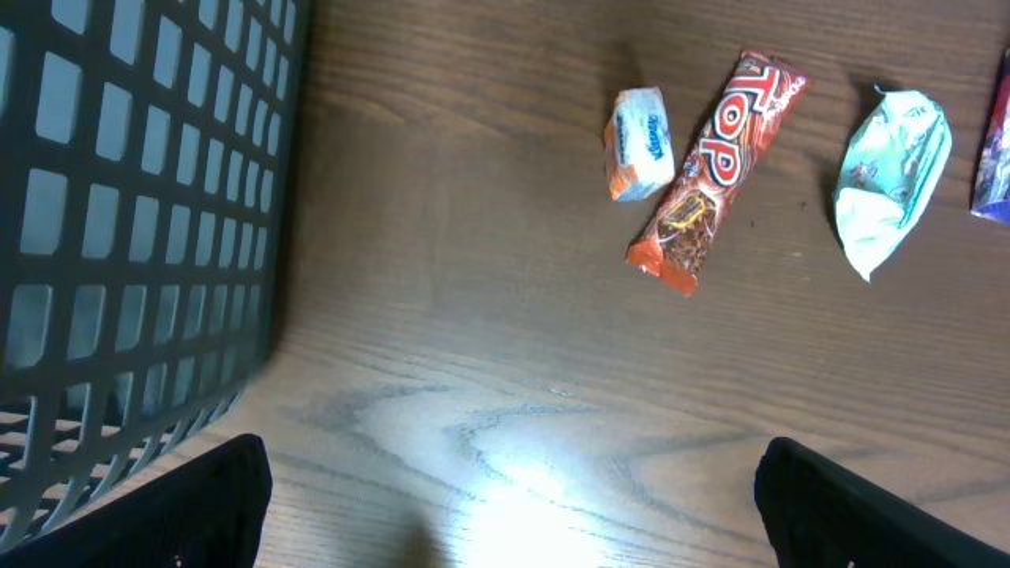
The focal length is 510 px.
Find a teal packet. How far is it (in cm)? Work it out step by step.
Pixel: (889, 174)
Edges: (841, 161), (928, 203)
Apparent size = sqrt((928 - 841)^2 + (203 - 161)^2) = 97 px
Actual size: about 5.8 cm
Distance = focal length * actual size / apparent size = 510 * 5.8 / 97 = 30.5 cm
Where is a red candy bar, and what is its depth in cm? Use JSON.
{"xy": [718, 166], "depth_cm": 33.8}
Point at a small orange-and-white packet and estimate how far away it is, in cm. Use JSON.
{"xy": [641, 142], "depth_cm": 28.7}
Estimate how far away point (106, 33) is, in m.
0.167
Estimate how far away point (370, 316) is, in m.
0.368
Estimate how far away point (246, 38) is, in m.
0.264
